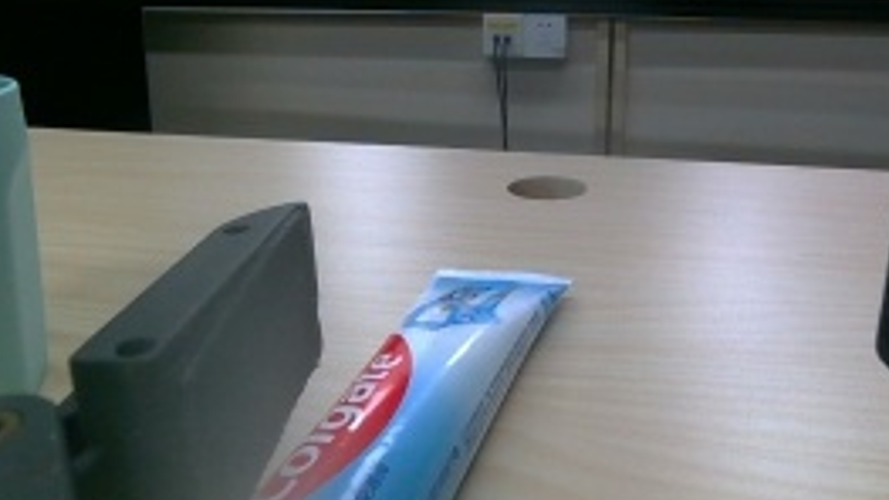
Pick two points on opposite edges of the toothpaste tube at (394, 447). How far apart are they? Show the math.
Actual size ≈ 3.5 cm
Edges: (333, 410), (457, 485)
Apparent size = √((457 − 333)² + (485 − 410)²) = 145 px
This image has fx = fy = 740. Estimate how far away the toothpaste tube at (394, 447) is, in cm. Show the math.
Depth = focal length × actual size / apparent size = 740 × 3.5 / 145 = 17.9 cm
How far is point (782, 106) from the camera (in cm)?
148.1
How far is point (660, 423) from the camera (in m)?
0.23
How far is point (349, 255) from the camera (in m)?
0.35
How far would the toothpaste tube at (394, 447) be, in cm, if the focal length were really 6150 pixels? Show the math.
Depth = focal length × actual size / apparent size = 6150 × 3.5 / 145 = 148.4 cm
